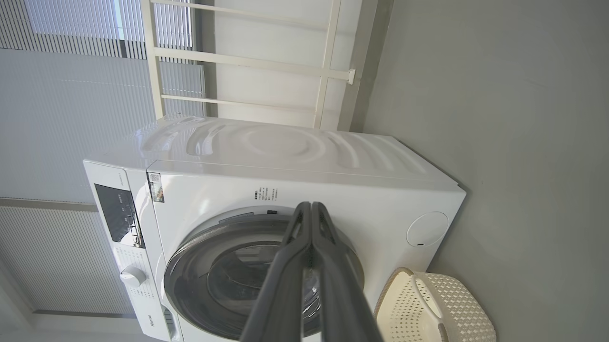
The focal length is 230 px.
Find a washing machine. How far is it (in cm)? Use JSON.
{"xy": [201, 183], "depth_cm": 43.5}
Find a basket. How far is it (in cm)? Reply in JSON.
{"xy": [445, 315], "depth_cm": 40.7}
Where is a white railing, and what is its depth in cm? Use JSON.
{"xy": [324, 72], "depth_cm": 109.0}
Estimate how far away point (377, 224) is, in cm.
51.4
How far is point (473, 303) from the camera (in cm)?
44.6
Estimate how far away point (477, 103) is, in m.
0.510
